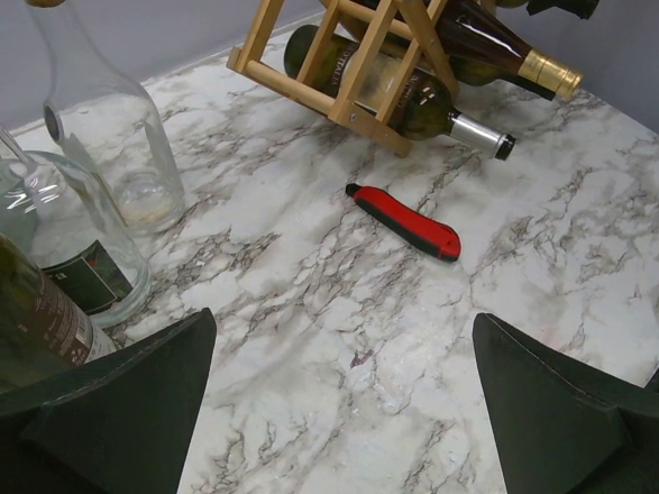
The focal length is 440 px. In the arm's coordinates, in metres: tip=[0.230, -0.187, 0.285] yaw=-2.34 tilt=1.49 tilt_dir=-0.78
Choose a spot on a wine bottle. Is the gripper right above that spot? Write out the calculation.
Wine bottle: at (424, 113)
Going straight down, the gripper lands at: (330, 474)
Offset right in the picture: about 0.089 m
Offset up in the picture: about 0.354 m
Picture right, in the arm's axes = (cos(yaw), sin(yaw)) = (cos(-2.34), sin(-2.34)) = (-0.696, -0.718)
Picture up, in the arm's axes = (-sin(yaw), cos(yaw)) = (0.718, -0.696)
Move = offset right * picture right + offset up * picture up = 0.089 * (-0.696, -0.718) + 0.354 * (0.718, -0.696) = (0.192, -0.310) m
Goal = tip + move = (0.230, -0.187) + (0.192, -0.310) = (0.422, -0.497) m
Length of the move = sqrt(0.192^2 + (-0.310)^2) = 0.365 m
Lined up (within 0.02 m)? 0.365 >= 0.02, so no
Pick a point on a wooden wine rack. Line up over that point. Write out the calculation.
Wooden wine rack: at (371, 26)
Going straight down, the gripper lands at: (330, 474)
Offset right in the picture: about 0.018 m
Offset up in the picture: about 0.295 m
Picture right, in the arm's axes = (cos(yaw), sin(yaw)) = (cos(-2.34), sin(-2.34)) = (-0.696, -0.718)
Picture up, in the arm's axes = (-sin(yaw), cos(yaw)) = (0.718, -0.696)
Move = offset right * picture right + offset up * picture up = 0.018 * (-0.696, -0.718) + 0.295 * (0.718, -0.696) = (0.199, -0.218) m
Goal = tip + move = (0.230, -0.187) + (0.199, -0.218) = (0.429, -0.405) m
Length of the move = sqrt(0.199^2 + (-0.218)^2) = 0.295 m
Lined up before moving (within 0.02 m)? 0.295 >= 0.02, so no
